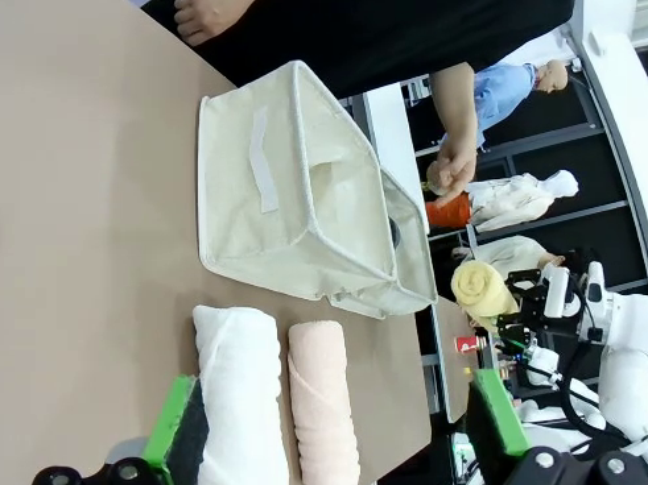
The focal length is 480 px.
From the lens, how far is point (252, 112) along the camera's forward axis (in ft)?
1.698

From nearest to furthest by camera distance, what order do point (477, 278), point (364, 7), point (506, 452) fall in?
1. point (506, 452)
2. point (364, 7)
3. point (477, 278)

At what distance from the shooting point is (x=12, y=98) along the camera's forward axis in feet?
0.994

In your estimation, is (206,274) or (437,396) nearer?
(206,274)

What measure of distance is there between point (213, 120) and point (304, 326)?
0.895 ft

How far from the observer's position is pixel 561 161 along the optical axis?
3.926 metres

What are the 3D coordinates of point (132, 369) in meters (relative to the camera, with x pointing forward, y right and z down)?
(0.364, -0.159, 0.105)

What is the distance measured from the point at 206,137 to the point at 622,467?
515mm

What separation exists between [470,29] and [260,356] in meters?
0.568

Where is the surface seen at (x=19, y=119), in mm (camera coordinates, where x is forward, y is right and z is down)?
(308, -234, -96)

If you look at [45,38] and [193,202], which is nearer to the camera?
[45,38]

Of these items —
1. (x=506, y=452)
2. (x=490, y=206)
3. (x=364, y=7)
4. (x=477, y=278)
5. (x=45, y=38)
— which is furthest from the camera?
(x=490, y=206)

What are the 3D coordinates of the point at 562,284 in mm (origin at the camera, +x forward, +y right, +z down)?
(646, 354, 60)

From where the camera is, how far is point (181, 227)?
471 mm

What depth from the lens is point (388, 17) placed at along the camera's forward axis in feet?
2.065

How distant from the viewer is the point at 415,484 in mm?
1851

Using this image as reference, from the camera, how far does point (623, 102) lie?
357.9 centimetres

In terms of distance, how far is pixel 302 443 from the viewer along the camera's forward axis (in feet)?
1.803

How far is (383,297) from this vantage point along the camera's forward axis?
77.4 cm

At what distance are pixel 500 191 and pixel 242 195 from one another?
3.098 meters

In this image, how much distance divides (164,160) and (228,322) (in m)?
0.182

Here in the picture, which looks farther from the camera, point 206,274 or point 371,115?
point 371,115

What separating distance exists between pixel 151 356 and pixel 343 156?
442 mm
